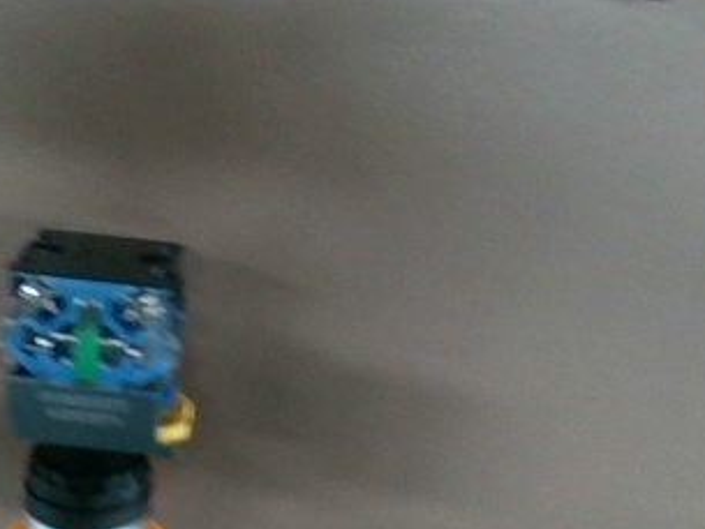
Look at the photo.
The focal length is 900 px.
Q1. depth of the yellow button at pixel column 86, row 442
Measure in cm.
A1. 18.1

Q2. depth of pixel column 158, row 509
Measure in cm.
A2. 22.2

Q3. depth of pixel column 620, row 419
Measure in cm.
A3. 22.4

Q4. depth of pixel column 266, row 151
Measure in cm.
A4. 19.3

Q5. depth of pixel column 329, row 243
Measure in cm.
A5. 20.1

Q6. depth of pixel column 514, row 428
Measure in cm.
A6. 22.2

